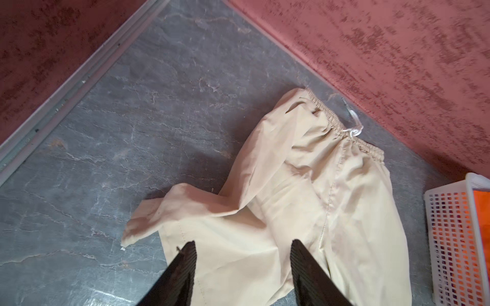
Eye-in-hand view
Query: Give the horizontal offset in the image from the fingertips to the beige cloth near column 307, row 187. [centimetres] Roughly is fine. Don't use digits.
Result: Thirteen centimetres right
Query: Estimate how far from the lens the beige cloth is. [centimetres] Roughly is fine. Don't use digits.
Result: Thirty-four centimetres
